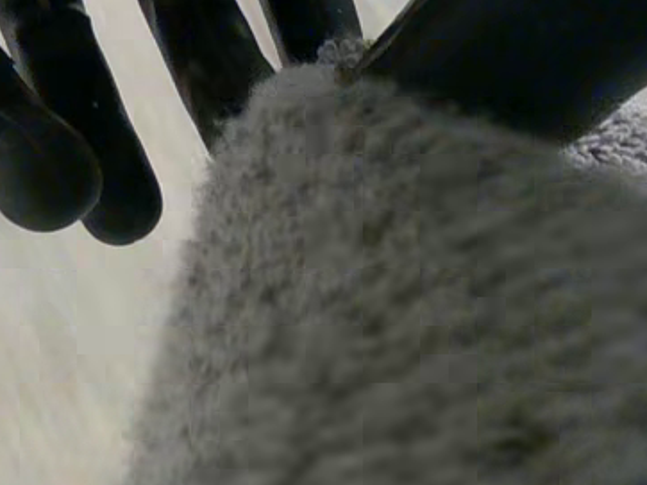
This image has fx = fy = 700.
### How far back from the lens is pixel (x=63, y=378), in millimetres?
513 millimetres

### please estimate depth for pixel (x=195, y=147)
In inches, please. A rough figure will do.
22 inches

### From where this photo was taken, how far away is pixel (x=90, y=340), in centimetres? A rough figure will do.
52 centimetres

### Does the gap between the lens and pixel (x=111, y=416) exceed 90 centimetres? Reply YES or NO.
NO

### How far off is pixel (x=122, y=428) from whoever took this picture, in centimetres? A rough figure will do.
52 centimetres

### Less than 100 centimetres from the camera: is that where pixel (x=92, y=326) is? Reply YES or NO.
YES

